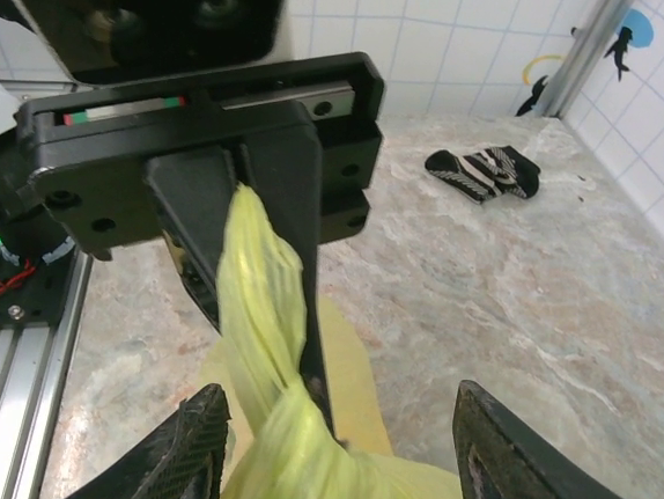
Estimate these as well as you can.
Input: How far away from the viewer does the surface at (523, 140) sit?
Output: 724 mm
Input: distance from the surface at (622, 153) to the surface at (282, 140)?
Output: 761 mm
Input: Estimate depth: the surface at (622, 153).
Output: 702 mm
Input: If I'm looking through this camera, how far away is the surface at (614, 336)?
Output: 497 mm
